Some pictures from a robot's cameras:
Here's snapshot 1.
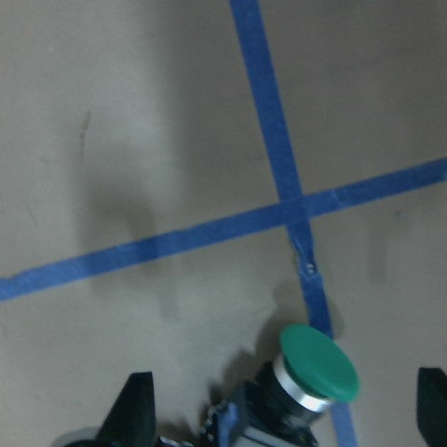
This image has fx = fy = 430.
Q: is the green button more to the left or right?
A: Right.
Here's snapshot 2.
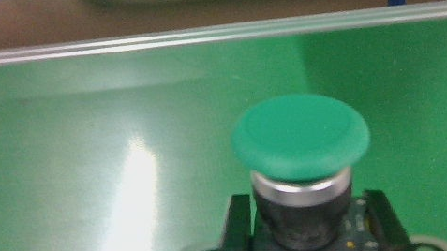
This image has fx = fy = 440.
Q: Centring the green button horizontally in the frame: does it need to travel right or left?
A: Left.
